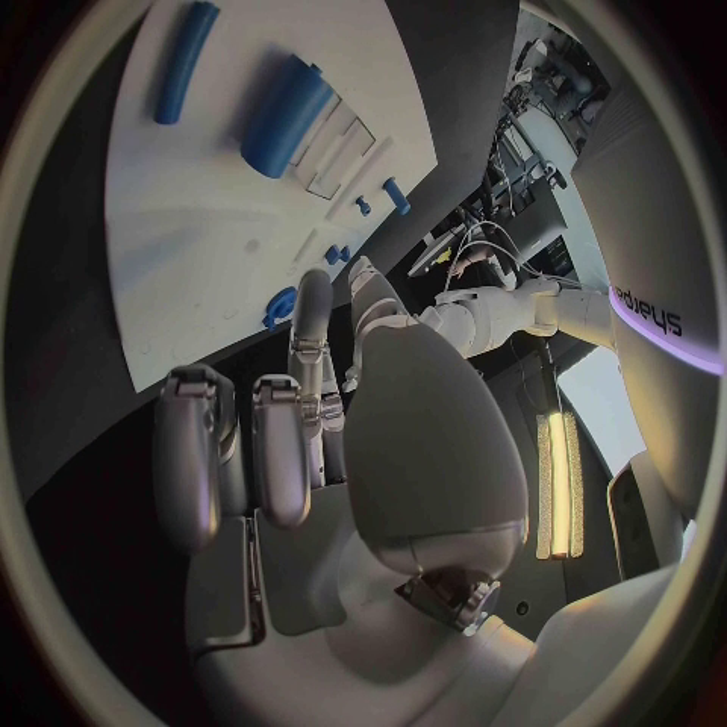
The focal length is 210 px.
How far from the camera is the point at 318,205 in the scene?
0.206 m

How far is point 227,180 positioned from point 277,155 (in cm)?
5.0

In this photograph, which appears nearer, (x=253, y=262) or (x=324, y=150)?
(x=324, y=150)

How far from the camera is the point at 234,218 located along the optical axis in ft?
0.463

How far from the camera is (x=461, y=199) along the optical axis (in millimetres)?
553

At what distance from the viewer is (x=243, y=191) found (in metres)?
0.126

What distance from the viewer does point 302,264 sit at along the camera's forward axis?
11.39 inches

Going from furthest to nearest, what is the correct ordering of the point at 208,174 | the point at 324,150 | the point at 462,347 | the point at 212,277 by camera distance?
the point at 462,347, the point at 212,277, the point at 324,150, the point at 208,174

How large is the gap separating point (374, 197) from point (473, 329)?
245mm

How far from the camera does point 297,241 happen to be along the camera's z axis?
238 mm

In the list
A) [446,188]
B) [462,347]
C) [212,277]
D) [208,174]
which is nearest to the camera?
[208,174]

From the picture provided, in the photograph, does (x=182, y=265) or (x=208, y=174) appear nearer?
(x=208, y=174)

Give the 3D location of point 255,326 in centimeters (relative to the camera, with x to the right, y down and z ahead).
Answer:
(-18.8, -5.3, 34.5)

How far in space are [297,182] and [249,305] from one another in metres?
0.171

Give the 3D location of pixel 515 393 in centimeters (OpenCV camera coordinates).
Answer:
(219.5, 33.8, 233.2)

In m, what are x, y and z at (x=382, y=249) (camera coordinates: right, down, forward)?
(0.066, -0.245, 0.517)

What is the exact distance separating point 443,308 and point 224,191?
0.343 metres

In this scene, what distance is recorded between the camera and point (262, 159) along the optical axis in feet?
0.302

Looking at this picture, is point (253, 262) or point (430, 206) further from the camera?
point (430, 206)

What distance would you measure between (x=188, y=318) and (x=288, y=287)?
16.9cm

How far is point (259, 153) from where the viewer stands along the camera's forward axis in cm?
8.9

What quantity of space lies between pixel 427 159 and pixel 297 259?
242 mm

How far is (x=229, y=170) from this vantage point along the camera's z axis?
10.3 cm
